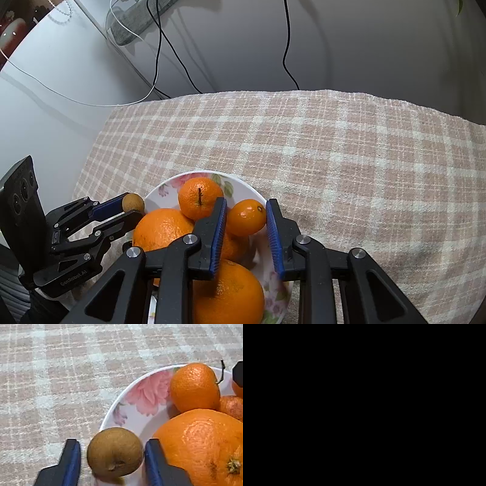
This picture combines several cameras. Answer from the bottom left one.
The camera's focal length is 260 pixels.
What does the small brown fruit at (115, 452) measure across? 2.6 cm
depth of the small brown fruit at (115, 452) 11.1 cm
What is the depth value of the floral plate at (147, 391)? 17.7 cm
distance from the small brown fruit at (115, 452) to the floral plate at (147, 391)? 7.4 cm
